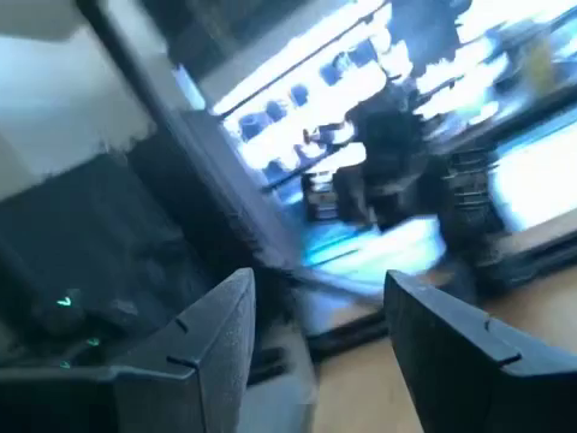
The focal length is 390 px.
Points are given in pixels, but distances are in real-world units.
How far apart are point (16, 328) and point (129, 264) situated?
37.8 centimetres

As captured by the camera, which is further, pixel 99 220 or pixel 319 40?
pixel 319 40

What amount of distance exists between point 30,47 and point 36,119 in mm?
340

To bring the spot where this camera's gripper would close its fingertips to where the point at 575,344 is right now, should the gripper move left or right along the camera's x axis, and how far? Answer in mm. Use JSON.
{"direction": "right", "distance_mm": 345}

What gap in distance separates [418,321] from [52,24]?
201.7 centimetres

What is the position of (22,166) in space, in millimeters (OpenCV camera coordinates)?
(-928, -174, 1349)

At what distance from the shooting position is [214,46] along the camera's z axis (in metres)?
2.673

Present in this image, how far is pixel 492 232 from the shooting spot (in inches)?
24.95

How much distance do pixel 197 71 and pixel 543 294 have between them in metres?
2.613

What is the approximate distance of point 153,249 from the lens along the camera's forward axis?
144.4cm

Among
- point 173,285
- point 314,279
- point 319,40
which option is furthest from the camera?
point 319,40

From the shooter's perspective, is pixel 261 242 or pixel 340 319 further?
pixel 340 319

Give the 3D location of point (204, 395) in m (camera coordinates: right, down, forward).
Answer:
(-0.014, 0.029, 0.063)

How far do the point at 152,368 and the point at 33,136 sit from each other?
1.661 metres

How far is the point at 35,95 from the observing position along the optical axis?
1.482 m

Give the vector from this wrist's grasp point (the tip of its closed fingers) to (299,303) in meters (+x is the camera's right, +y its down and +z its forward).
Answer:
(0.012, 0.151, 0.654)

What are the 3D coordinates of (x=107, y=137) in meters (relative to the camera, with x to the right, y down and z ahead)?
(-0.722, -0.314, 1.553)

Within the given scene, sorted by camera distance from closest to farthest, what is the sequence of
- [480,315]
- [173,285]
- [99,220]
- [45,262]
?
[480,315]
[45,262]
[99,220]
[173,285]

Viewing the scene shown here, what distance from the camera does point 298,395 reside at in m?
0.673

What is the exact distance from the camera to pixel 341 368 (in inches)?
26.51

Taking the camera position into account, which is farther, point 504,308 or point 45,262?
point 45,262

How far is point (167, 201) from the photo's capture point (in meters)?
1.583

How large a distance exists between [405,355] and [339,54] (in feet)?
8.870

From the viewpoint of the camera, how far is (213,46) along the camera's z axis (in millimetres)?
2673

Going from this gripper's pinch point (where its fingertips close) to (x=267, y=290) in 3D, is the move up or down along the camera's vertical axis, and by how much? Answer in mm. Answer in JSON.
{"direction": "down", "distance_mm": 124}

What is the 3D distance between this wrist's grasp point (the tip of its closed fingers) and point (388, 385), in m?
0.545

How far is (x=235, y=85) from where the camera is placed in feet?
8.929
